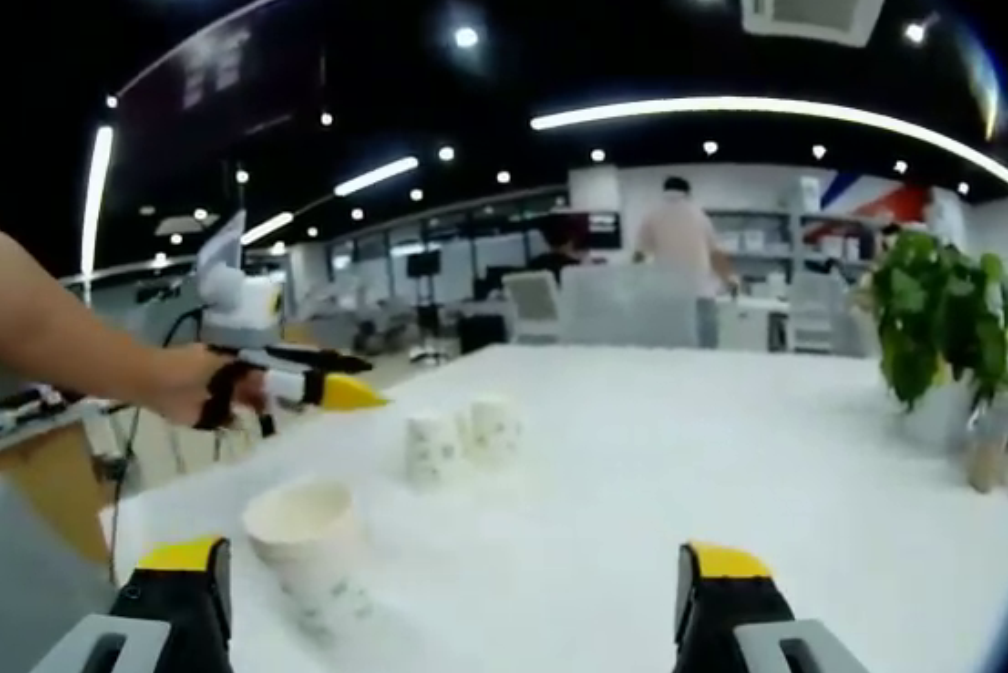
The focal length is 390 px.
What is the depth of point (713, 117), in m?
3.172
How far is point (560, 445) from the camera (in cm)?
49.6
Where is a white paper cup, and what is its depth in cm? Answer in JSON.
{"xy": [436, 460], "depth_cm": 41.0}
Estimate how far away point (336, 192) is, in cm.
478.8
